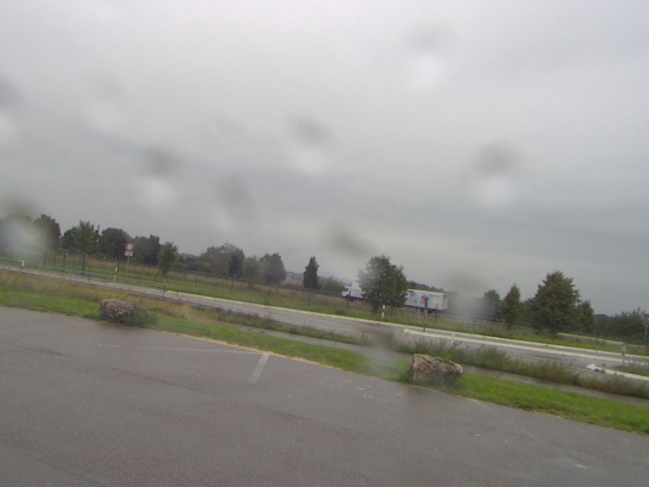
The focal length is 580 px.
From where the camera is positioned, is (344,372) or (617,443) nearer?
(617,443)

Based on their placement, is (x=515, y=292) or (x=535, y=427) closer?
(x=535, y=427)

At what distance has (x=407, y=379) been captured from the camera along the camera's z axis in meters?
9.82

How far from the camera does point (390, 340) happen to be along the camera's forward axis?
2379 cm

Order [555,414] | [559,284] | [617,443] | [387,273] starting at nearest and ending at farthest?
1. [617,443]
2. [555,414]
3. [387,273]
4. [559,284]

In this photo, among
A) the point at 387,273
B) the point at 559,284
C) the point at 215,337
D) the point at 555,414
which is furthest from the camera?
the point at 559,284

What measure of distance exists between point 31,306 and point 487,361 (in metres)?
16.6

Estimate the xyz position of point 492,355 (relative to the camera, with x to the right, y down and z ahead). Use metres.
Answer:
(6.43, 4.22, 23.10)

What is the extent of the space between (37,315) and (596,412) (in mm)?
10452

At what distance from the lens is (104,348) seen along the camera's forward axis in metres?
8.89

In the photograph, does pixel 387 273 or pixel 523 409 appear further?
pixel 387 273

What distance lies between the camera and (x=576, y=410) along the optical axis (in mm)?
9312

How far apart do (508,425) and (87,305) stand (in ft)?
34.6

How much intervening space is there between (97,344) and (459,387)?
605 centimetres

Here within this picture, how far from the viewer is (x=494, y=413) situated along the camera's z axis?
8.14 metres

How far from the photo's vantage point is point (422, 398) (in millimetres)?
8914

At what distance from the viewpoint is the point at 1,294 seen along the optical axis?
13.4 m

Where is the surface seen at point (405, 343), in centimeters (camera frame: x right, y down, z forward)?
(327, 400, 2423)

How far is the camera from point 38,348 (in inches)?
317

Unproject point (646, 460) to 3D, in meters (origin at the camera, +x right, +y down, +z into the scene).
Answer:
(3.56, 2.34, 6.80)

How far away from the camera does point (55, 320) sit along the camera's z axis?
11.0m

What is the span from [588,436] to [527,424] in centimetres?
69

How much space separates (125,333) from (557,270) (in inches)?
1860
